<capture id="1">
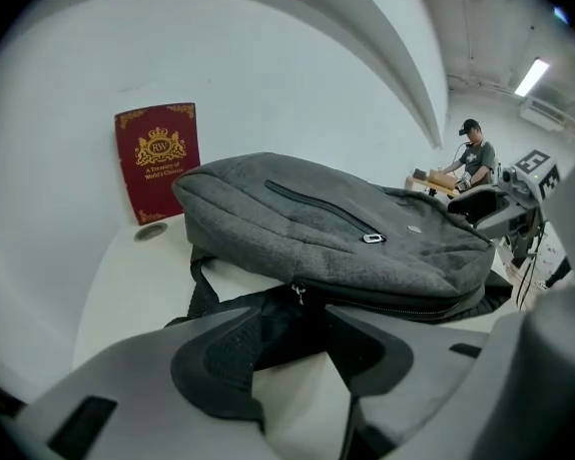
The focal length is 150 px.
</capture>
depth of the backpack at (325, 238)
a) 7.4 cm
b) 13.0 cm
b

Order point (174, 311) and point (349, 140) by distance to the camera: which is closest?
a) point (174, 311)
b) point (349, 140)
a

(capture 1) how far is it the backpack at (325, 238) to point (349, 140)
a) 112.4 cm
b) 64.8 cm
b

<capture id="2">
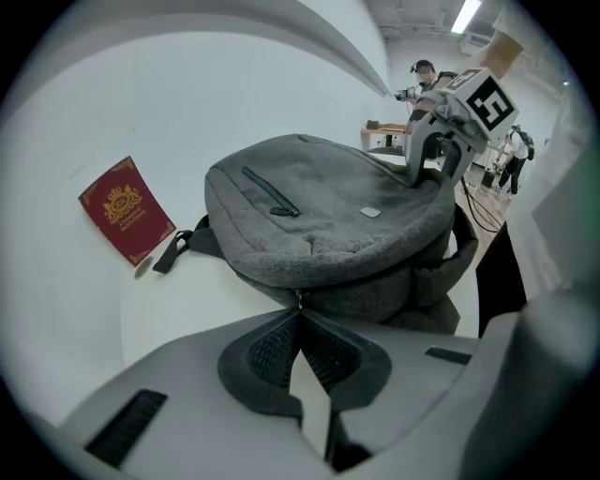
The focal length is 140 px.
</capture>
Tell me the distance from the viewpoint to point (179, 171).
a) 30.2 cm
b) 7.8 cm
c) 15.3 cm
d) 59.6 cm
a

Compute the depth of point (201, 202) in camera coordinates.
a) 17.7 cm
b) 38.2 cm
b

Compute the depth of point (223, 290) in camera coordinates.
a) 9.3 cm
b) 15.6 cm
b

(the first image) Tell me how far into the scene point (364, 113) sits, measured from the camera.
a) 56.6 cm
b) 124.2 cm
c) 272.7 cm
a

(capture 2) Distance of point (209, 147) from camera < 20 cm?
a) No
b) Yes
a

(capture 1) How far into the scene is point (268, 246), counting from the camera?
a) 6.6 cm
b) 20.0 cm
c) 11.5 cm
c

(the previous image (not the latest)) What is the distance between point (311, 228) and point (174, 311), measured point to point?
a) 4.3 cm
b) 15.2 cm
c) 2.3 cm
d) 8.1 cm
b

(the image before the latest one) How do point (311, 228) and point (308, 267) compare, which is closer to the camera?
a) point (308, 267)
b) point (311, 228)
a

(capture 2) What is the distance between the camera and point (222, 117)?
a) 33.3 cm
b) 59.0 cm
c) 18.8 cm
a

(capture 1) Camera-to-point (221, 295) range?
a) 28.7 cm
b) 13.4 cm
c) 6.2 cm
b

